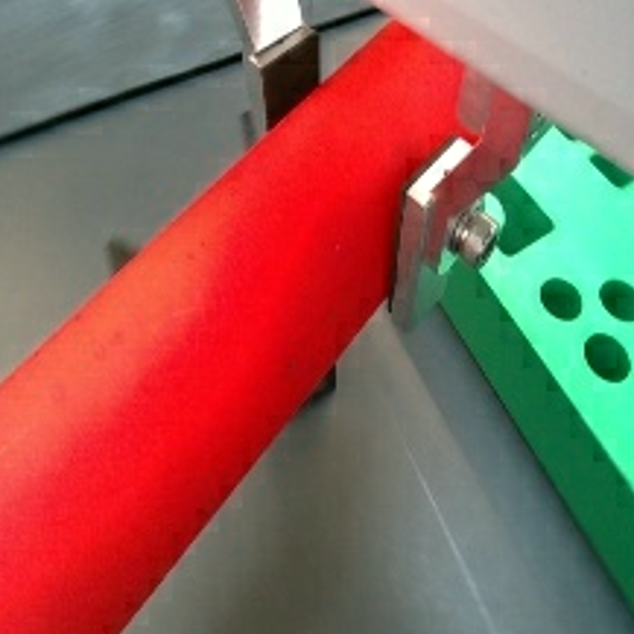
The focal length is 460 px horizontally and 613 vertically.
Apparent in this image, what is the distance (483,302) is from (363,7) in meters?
0.317

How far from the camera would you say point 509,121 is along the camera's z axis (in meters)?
0.104

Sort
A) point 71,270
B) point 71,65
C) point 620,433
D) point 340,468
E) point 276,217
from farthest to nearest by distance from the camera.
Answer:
point 71,65
point 71,270
point 340,468
point 620,433
point 276,217

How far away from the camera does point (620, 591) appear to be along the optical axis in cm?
22.0

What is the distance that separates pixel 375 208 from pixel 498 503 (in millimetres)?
170

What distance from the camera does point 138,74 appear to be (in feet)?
1.372

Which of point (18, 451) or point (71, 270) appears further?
point (71, 270)

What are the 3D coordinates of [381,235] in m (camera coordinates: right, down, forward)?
(0.019, -0.018, 0.136)

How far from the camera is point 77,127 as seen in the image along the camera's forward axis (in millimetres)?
410

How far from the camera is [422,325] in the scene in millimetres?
297

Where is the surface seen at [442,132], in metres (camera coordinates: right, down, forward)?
(0.039, -0.043, 0.142)

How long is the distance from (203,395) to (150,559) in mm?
32

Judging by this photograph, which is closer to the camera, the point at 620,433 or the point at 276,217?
the point at 276,217

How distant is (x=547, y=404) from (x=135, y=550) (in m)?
0.203

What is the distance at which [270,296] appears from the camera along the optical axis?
0.117 m

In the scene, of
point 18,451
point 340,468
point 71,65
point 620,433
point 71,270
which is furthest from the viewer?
point 71,65

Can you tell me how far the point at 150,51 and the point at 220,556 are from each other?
346mm

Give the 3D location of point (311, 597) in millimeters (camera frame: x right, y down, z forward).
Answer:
(-3, 106, 228)

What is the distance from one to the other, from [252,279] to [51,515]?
0.059 metres

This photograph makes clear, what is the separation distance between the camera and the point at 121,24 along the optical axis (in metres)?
0.413

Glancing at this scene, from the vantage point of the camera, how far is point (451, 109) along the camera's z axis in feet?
0.471

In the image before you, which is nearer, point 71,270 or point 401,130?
point 401,130

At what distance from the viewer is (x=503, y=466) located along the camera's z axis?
0.828 ft
